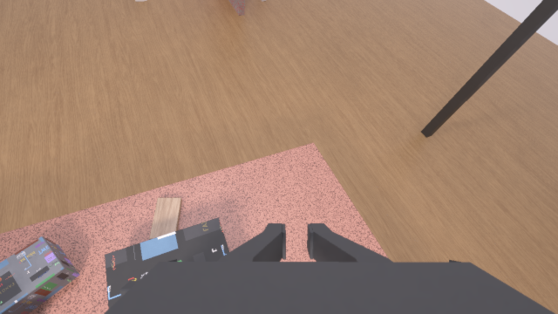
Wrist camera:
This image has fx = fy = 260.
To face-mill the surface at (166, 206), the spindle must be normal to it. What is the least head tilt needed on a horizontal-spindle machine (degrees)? 90°
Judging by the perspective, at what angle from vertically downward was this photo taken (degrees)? 36°
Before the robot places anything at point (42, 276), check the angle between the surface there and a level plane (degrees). 1°
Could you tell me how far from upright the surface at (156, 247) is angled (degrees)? 90°
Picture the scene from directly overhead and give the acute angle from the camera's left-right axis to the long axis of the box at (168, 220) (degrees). 85°
